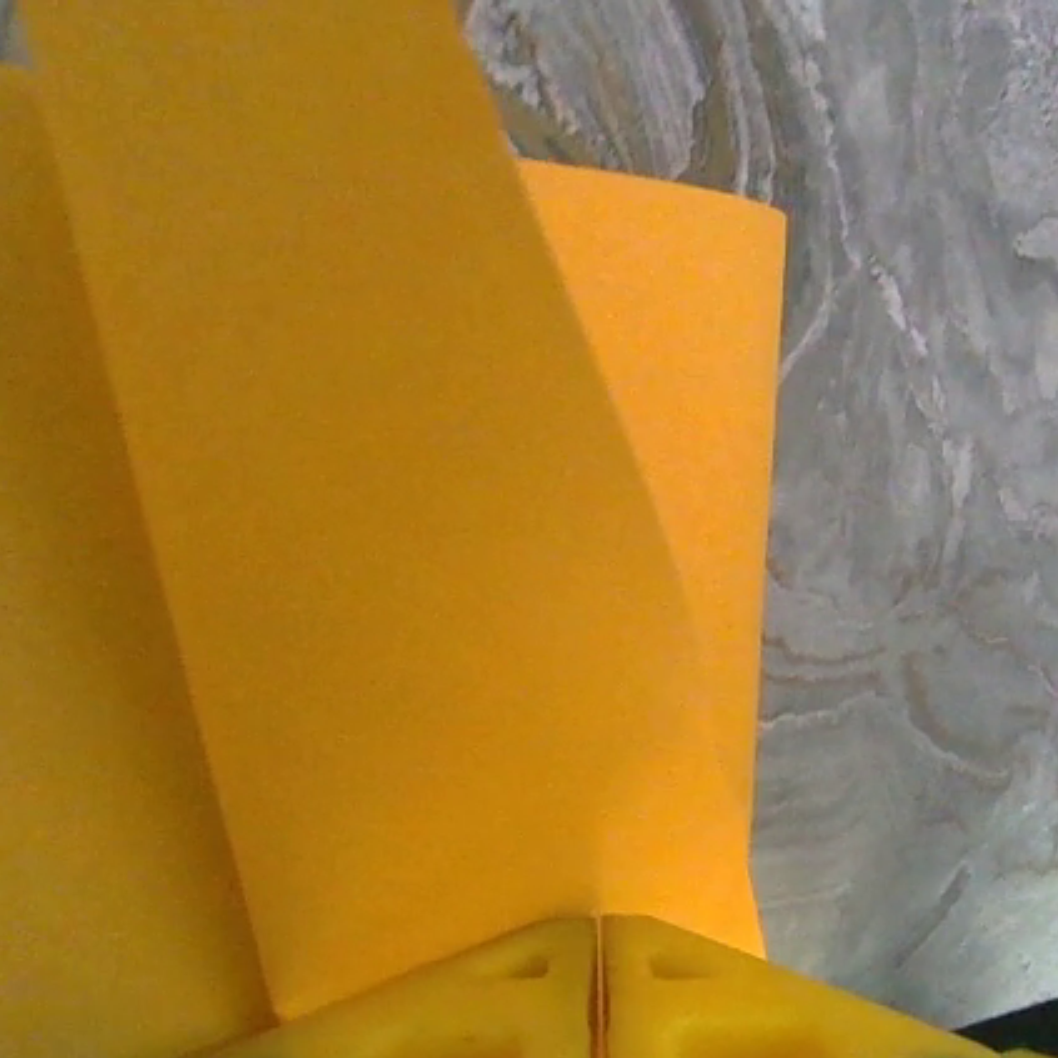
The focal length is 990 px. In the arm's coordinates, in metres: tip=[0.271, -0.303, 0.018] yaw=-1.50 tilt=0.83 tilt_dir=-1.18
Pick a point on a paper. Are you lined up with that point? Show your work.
Paper: pixel (346, 554)
Where the gripper would land if it went straight down: (566, 956)
Error right in the image ≈ -0.026 m
Error up in the image ≈ 0.044 m
Image right, in the arm's axes = (cos(yaw), sin(yaw)) = (cos(-1.50), sin(-1.50)) = (0.071, -0.997)
Image up, in the arm's axes = (-sin(yaw), cos(yaw)) = (0.997, 0.071)
Move = error right × image right + error up × image up = -0.026 × (0.071, -0.997) + 0.044 × (0.997, 0.071) = (0.042, 0.029) m
New position = tip + move = (0.271, -0.303) + (0.042, 0.029) = (0.313, -0.274) m
Distance to move = √(0.042² + 0.029²) = 0.051 m
Lined up (within 0.02 m)? 0.051 ≥ 0.02, so no
